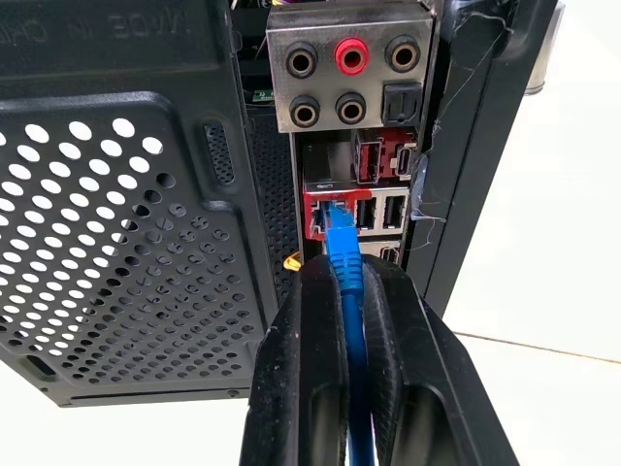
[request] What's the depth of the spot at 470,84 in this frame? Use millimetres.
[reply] 90
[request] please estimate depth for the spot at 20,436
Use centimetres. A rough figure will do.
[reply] 18
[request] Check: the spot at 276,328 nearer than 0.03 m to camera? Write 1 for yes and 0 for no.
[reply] 0
